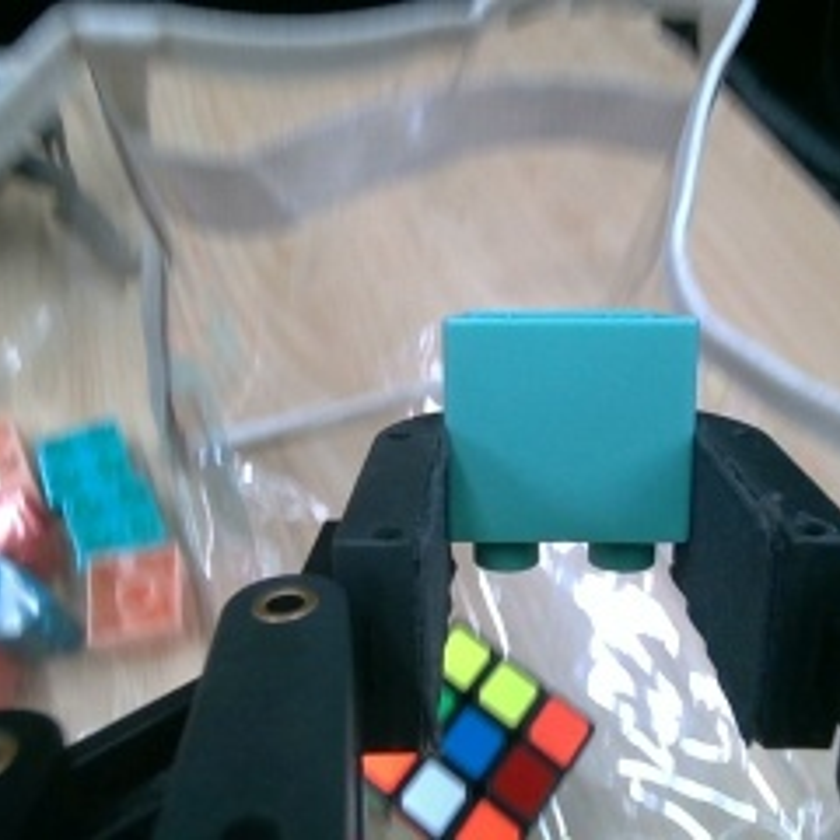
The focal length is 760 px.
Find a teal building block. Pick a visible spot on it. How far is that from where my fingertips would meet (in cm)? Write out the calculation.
Where the fingertips would meet: pixel (563, 465), depth ≈ 11.2 cm
Teal building block: pixel (568, 386), depth ≈ 9.3 cm
Ahead = object depth − fingertip depth = 9.3 − 11.2 = -1.9 cm
Right of the fingertips ≈ -0.1 cm
Down from the fingertips ≈ -1.1 cm
Straight-line distance = √(ahead² + right² + down²) = √((-1.9)² + (-0.1)² + (-1.1)²) = 2.2 cm
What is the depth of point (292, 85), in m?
0.48
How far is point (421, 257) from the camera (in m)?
0.41
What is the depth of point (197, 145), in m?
0.44
